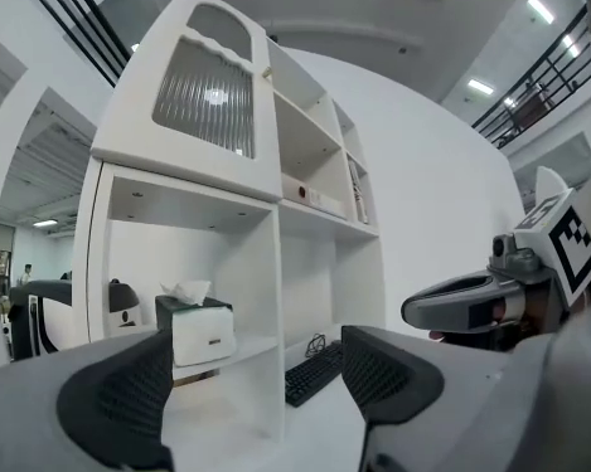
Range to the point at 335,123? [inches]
Its depth is about 29 inches.
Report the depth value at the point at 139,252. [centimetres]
92 centimetres or so.
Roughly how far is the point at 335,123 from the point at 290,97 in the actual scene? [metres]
Approximately 0.24 metres.
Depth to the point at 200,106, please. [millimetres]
That's 243 millimetres.
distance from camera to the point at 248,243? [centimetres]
Roughly 38 centimetres from the viewpoint.
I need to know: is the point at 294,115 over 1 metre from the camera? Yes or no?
No
